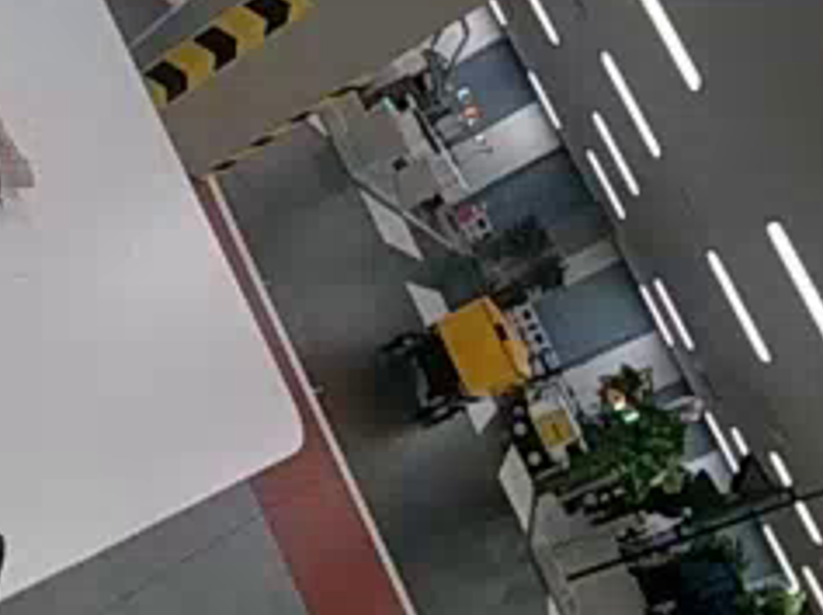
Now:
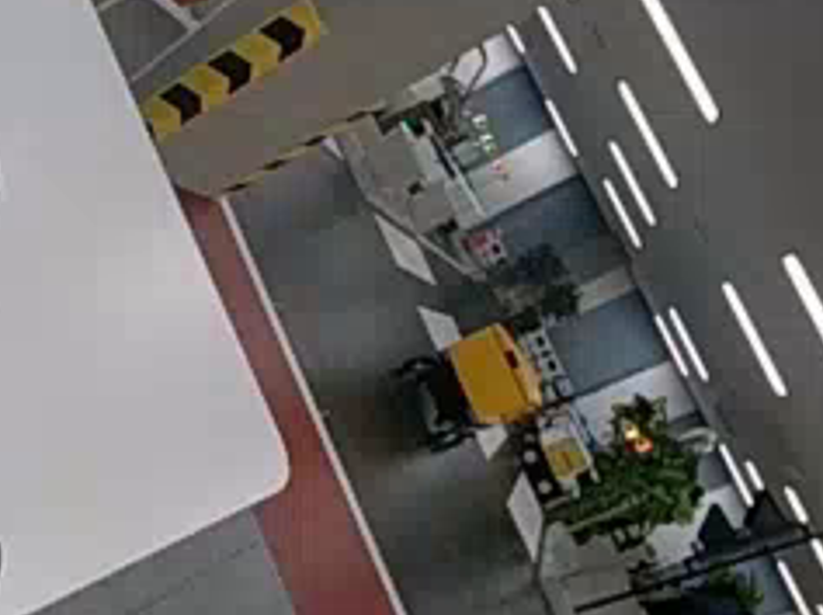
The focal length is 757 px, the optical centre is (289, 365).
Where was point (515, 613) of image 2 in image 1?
[509, 582]
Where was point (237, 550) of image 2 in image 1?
[237, 524]
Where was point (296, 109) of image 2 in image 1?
[284, 84]
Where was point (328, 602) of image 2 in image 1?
[326, 575]
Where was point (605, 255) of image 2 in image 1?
[591, 227]
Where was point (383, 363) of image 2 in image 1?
[373, 339]
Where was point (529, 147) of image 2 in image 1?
[513, 120]
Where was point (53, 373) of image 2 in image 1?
[81, 335]
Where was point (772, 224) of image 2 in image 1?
[757, 191]
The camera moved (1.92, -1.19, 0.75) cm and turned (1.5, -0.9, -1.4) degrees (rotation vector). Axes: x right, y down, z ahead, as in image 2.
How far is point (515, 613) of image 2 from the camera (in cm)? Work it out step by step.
Same point in image 1: (509, 582)
Lens distortion: small
Without the rotation = (509, 582) rotated by (-1.5, 0.9, 1.4) degrees = (518, 610)
Disparity in x = 518 − 515 = 3 px, too small to triangulate
Depth ≈ 491.3 cm
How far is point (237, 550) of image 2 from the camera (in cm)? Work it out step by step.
Same point in image 1: (237, 524)
Lens distortion: small
Without the rotation = (237, 524) rotated by (-1.5, 0.9, 1.4) degrees = (245, 543)
Disparity in x = 245 − 237 = 8 px, too small to triangulate
Depth ≈ 214.7 cm
